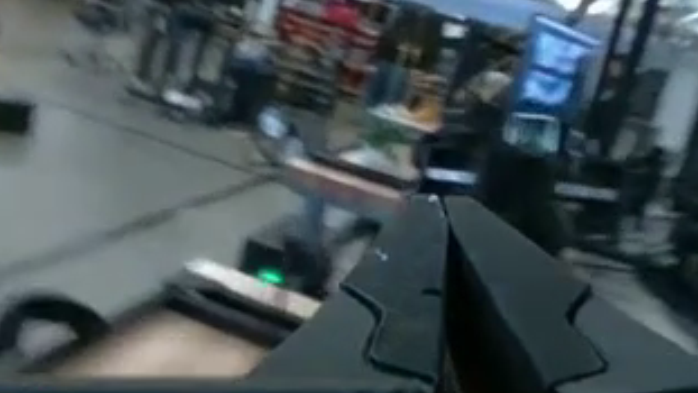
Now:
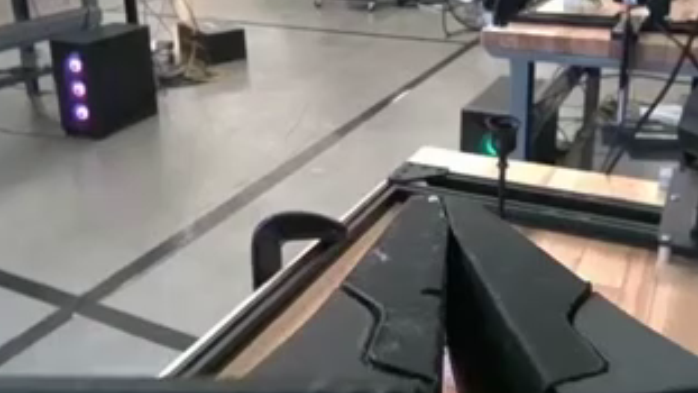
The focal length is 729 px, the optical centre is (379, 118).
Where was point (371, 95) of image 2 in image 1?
[154, 204]
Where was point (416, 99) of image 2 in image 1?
[198, 220]
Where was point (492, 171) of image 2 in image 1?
[270, 298]
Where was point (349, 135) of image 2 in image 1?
[120, 240]
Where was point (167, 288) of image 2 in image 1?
out of view
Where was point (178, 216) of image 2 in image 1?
out of view
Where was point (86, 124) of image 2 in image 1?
out of view
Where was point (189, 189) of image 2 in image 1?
out of view
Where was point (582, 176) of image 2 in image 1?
hidden
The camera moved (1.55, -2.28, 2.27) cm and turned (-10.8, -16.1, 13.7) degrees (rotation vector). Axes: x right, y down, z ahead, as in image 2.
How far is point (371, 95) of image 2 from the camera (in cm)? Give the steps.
Same point in image 1: (154, 204)
Lens distortion: small
With the camera's turn undone = (154, 204) rotated by (10.8, 16.1, -13.7) degrees = (374, 90)
Shift in y = 90 - 95 = -5 px, too small to triangulate
Estimated depth ~ 431.9 cm
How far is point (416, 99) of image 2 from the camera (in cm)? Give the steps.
Same point in image 1: (198, 220)
Lens distortion: small
With the camera's turn undone = (198, 220) rotated by (10.8, 16.1, -13.7) degrees = (418, 96)
Shift in y = 96 - 99 = -3 px, too small to triangulate
Estimated depth ~ 427.2 cm
